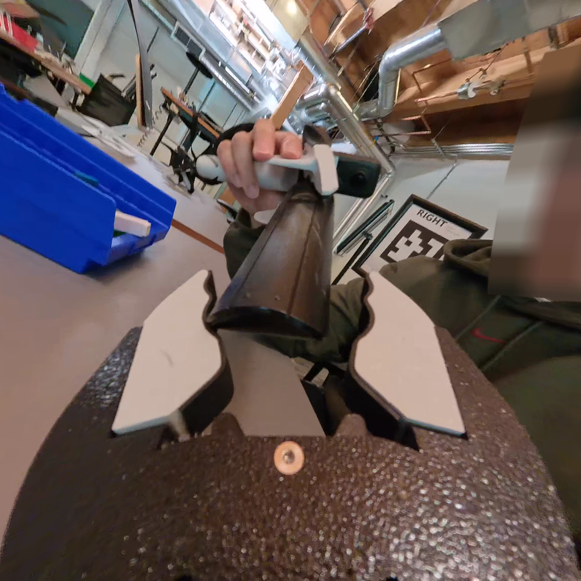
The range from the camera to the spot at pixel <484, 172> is 112 in.
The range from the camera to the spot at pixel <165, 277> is 16 in.
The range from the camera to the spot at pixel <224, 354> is 3 in.
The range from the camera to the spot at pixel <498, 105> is 108 in.
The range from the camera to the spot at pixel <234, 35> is 170 in.
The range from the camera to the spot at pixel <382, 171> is 152 in.
